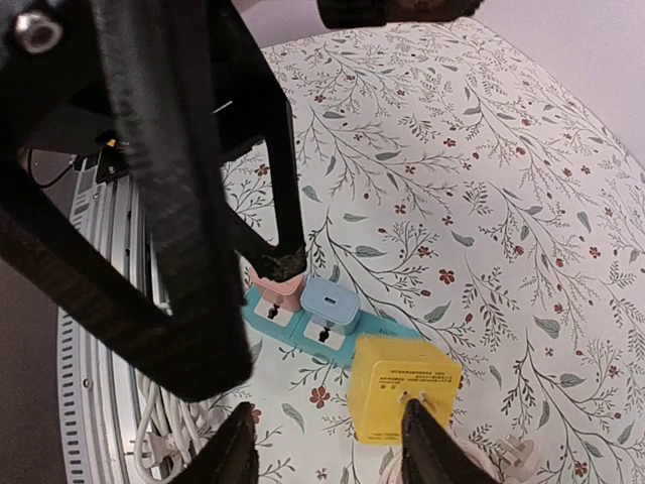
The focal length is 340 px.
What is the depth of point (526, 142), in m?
0.42
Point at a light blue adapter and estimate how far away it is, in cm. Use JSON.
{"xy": [330, 306], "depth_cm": 24.8}
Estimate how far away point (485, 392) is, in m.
0.27
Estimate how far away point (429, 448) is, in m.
0.07
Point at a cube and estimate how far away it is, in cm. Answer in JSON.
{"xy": [402, 387], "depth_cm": 19.1}
